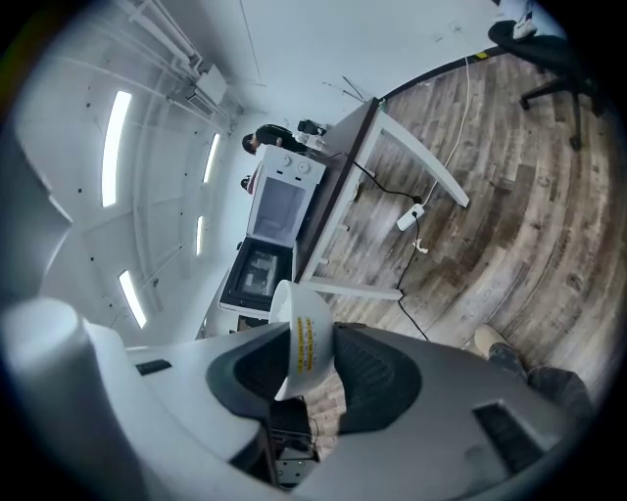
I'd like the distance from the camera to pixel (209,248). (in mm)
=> Around 4656 mm
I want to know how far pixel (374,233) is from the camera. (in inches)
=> Around 52.3 in
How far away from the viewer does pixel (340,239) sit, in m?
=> Around 1.931 m
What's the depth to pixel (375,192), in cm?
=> Around 142.6 cm
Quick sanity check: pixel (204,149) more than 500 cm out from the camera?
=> No
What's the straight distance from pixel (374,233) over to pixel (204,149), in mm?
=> Around 4561 mm
